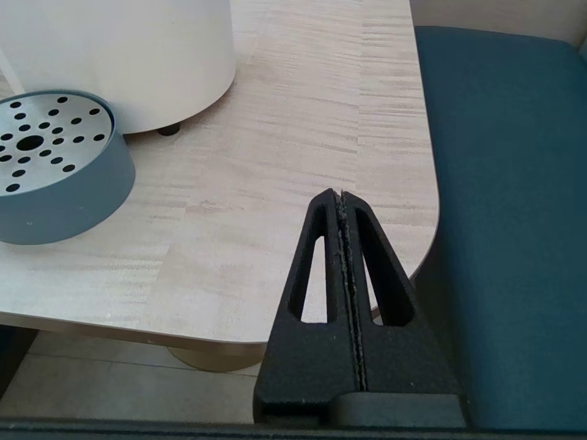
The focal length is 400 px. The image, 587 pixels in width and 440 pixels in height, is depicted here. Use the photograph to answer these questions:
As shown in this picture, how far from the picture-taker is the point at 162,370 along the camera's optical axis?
3.518ft

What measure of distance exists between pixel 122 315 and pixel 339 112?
26.9cm

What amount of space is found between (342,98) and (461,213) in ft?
1.372

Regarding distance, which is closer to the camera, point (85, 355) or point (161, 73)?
point (161, 73)

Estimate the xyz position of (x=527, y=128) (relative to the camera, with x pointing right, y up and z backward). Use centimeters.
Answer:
(53.5, 21.1, -87.7)

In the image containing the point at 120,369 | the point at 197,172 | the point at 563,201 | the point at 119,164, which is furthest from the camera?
the point at 120,369

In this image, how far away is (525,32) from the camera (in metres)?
1.179

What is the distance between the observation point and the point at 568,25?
114.7cm

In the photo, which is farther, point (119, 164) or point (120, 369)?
point (120, 369)

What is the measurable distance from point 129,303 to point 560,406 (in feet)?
1.835

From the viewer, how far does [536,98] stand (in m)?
0.956

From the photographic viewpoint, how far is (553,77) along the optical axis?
101.8cm

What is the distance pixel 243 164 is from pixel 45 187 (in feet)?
0.484

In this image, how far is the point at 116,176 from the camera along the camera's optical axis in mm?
294

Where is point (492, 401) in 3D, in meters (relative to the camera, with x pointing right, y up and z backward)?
(0.272, -0.247, -0.522)

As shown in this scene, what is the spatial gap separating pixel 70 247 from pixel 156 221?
0.062 meters

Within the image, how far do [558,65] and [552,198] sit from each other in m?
0.549

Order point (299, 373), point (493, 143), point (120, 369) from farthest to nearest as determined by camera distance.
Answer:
point (120, 369), point (493, 143), point (299, 373)

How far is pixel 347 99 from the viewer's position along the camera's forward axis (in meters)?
0.406

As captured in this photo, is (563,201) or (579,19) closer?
(563,201)

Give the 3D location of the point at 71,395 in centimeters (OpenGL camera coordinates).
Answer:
(-58.5, -46.2, -103.1)

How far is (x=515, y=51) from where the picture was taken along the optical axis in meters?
1.106

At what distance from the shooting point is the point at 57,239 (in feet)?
0.922
